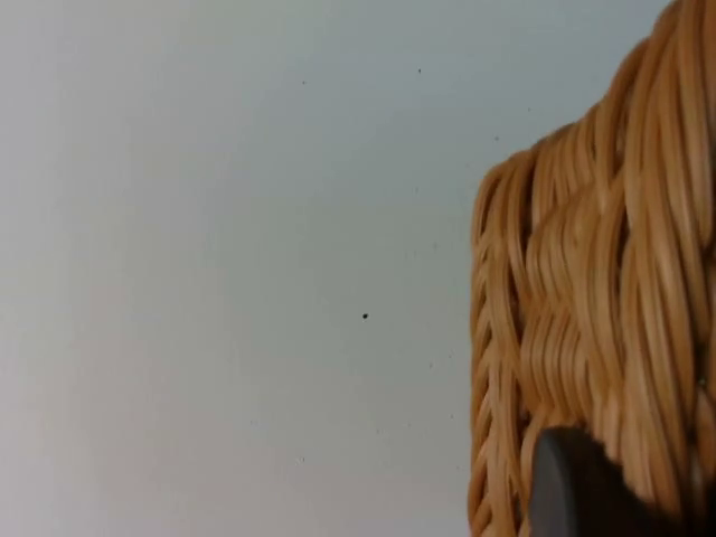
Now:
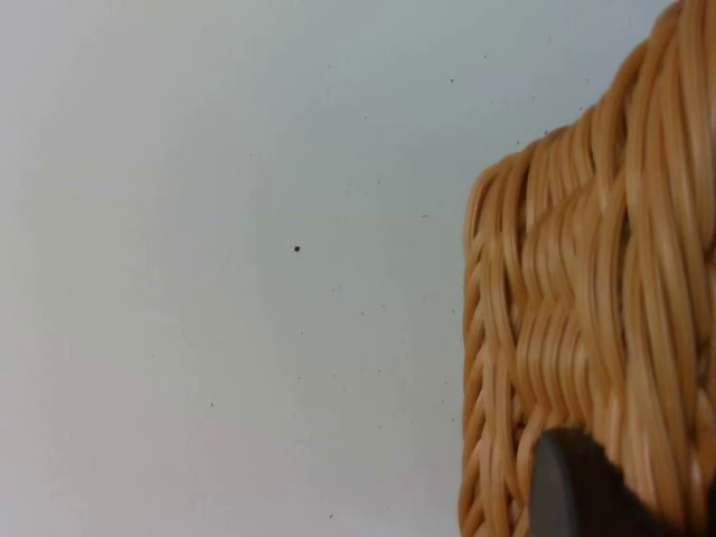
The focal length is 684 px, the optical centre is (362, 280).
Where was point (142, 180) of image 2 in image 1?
[233, 266]
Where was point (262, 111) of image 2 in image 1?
[329, 187]
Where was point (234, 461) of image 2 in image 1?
[334, 500]
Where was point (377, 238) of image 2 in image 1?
[446, 286]
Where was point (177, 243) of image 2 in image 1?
[267, 315]
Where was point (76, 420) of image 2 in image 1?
[201, 474]
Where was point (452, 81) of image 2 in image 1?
[506, 125]
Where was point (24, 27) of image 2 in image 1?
[125, 154]
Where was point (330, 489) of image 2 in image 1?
[424, 519]
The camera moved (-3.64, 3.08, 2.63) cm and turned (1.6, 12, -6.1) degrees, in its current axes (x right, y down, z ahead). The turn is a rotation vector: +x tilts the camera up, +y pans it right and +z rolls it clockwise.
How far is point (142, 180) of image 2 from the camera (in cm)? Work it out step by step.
Same point in image 1: (233, 266)
Lens distortion: small
Corrected for the turn = (233, 266) rotated by (-1.6, -12, 6.1) degrees = (78, 262)
Disparity in y = 262 − 180 = 82 px
Pixels from centre = 262 − 280 = -18 px
Depth = (focal length × move down − pixels from centre × move ahead) ÷ disparity = (684 × 3.08 − (-18) × 2.63) ÷ 82 = (2106.72 − (-47.34)) ÷ 82 = 2154.06 ÷ 82 = 26.3 cm
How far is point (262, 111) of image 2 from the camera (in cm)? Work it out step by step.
Same point in image 1: (329, 187)
Lens distortion: small
Corrected for the turn = (329, 187) rotated by (-1.6, -12, 6.1) degrees = (192, 193)
Disparity in y = 193 − 111 = 82 px
Pixels from centre = 193 − 280 = -87 px
Depth = (focal length × move down − pixels from centre × move ahead) ÷ disparity = (684 × 3.08 − (-87) × 2.63) ÷ 82 = (2106.72 − (-228.81)) ÷ 82 = 2335.53 ÷ 82 = 28.5 cm
